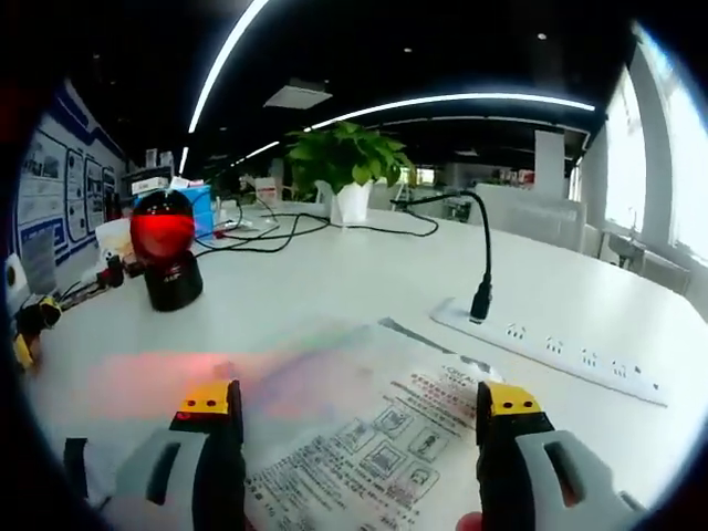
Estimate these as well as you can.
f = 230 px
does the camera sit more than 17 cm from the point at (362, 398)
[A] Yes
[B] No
[B] No
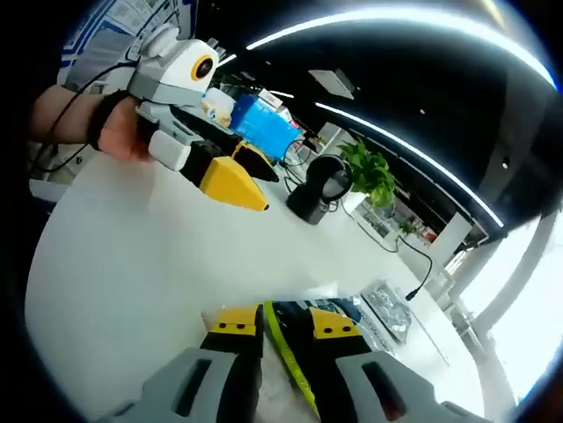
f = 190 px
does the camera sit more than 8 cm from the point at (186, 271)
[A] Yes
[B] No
[A] Yes
